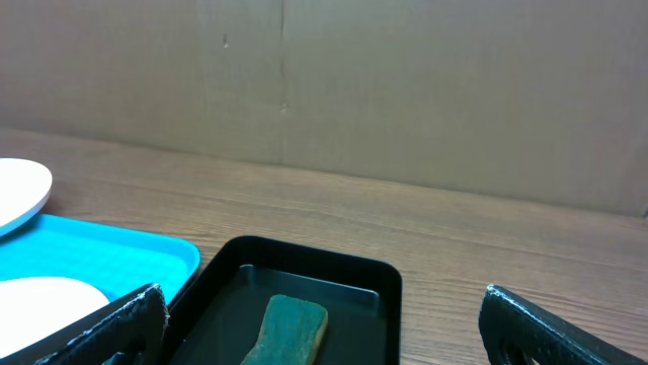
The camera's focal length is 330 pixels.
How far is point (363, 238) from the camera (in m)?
0.448
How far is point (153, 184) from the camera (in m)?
0.547
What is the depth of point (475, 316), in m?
0.335
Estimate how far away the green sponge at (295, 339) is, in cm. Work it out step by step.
True size ≈ 4.8 cm
Opposite edges: (262, 327), (317, 348)
Size in pixels = √((317 − 262)² + (348 − 327)²) = 59 px
Distance = focal length × true size ÷ size in pixels = 330 × 4.8 ÷ 59 = 26.8 cm
